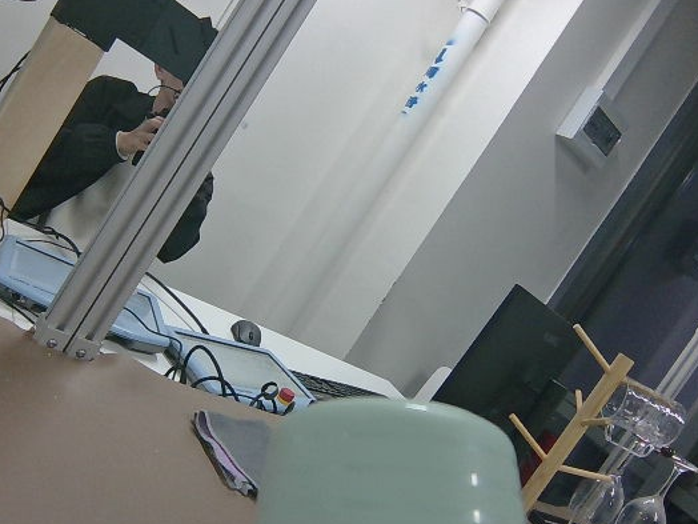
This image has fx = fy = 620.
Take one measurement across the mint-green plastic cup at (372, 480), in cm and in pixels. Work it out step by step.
Physical size ≈ 5.2 cm
Endpoints: (261, 480), (517, 480)
Size in pixels = 517 − 261 = 256 px
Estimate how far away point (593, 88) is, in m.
2.666
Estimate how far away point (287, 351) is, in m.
1.579
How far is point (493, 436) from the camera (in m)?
0.128
